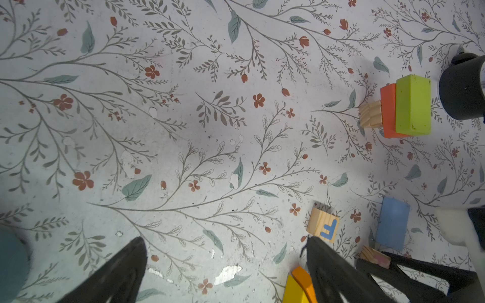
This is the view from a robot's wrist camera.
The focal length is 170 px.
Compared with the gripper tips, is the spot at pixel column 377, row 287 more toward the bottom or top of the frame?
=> bottom
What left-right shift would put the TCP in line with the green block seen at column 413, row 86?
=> 206 mm to the right
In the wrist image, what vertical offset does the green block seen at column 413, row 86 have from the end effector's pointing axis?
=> 61 mm up
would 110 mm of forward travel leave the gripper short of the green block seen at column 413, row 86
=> yep
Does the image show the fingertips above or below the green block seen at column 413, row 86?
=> below
